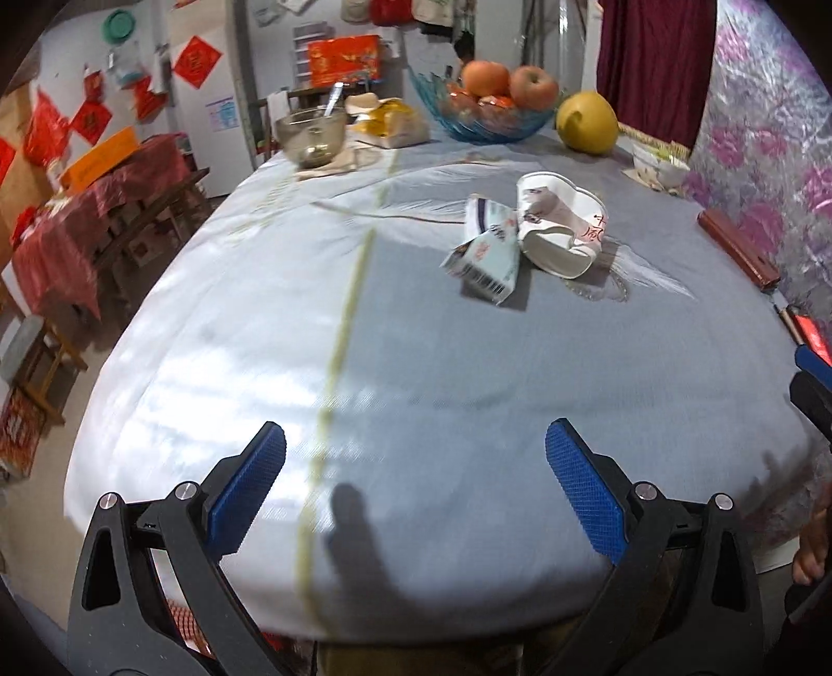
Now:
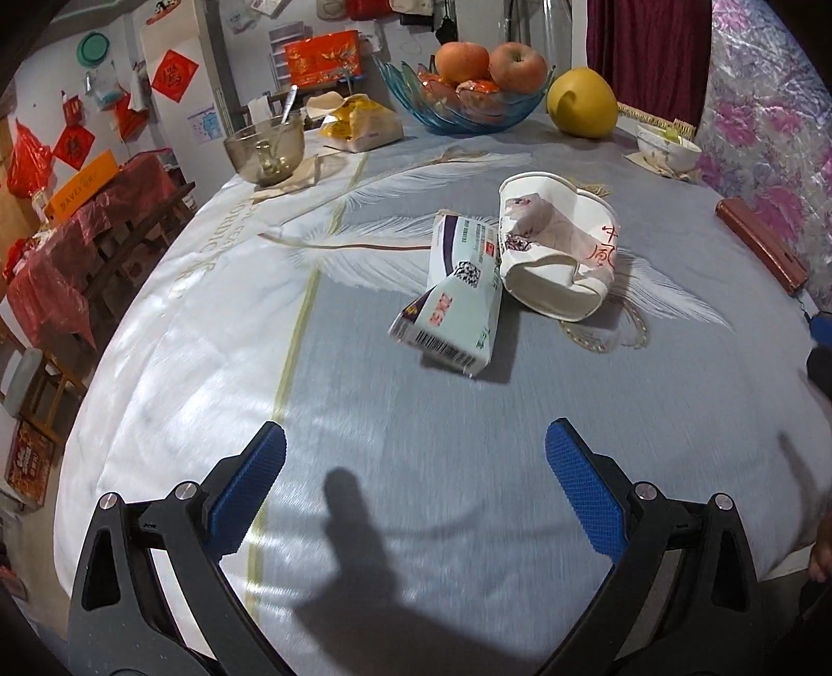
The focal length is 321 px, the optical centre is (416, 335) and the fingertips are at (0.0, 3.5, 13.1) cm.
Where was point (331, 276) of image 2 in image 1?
[384, 235]
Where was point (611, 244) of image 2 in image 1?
[600, 227]
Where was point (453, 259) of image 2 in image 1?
[485, 224]
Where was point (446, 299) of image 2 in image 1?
[485, 245]
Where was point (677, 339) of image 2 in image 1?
[652, 300]
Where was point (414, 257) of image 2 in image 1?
[450, 228]
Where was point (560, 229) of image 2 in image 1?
[563, 214]
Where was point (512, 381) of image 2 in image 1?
[527, 310]
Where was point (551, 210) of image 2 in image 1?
[557, 200]
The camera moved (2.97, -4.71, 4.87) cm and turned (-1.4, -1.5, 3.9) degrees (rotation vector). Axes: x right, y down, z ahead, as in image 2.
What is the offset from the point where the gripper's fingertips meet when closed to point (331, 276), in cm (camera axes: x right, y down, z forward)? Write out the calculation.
Match in image 1: (384, 235)
Lens distortion: small
Corrected for the turn = (384, 235) rotated by (1.4, 1.5, -3.9) degrees = (385, 229)
Disparity in x = 385 - 331 = 54 px
Pixels from centre = 385 - 416 = -31 px
Depth = (focal length · move right - pixels from centre · move ahead) / disparity = (321 · 2.97 - (-31) · 4.87) / 54 = (953.37 - (-150.97)) / 54 = 1104.34 / 54 = 20.5 cm
Right of the camera ≈ -5.6 cm
Down from the camera ≈ -3.9 cm
Offset = (right, down, depth) - fingertips = (-5.6, -3.9, 20.5) - (0.0, 3.5, 13.1) = (-5.6, -7.4, 7.4) cm
Between the fingers? no
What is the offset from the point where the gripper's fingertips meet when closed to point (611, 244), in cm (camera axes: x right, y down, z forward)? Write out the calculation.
Match in image 1: (600, 227)
Lens distortion: too large to triangulate
Depth by eye ≈ 16.2 cm
Right of the camera ≈ 11.8 cm
Down from the camera ≈ -5.5 cm
Offset = (right, down, depth) - fingertips = (11.8, -5.5, 16.2) - (0.0, 3.5, 13.1) = (11.8, -9.0, 3.1) cm
Between the fingers? no
